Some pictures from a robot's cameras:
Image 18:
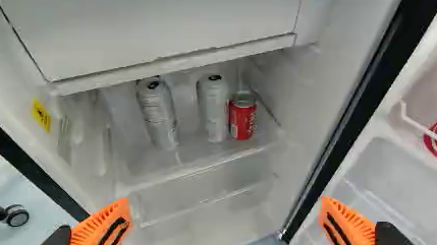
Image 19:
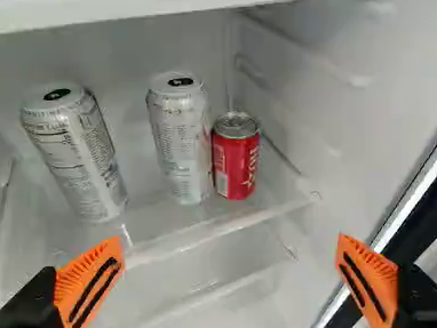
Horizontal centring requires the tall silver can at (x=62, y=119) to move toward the right.
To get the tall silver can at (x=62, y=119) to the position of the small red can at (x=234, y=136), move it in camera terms 15.3 cm right, 0.5 cm down and 6.2 cm forward.
